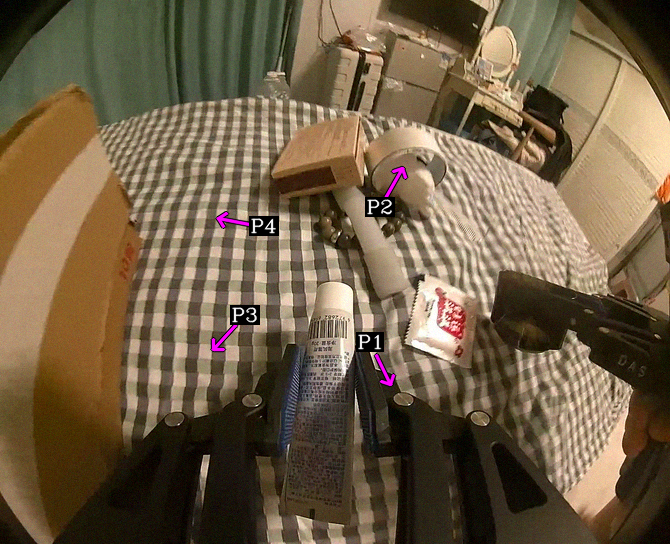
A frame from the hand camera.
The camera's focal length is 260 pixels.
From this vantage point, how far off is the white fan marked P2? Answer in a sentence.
The camera is 21 cm from the white fan marked P2.
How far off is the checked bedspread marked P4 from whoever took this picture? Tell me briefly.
Close to 20 cm.
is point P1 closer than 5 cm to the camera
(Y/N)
N
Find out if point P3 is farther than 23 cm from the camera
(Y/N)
N
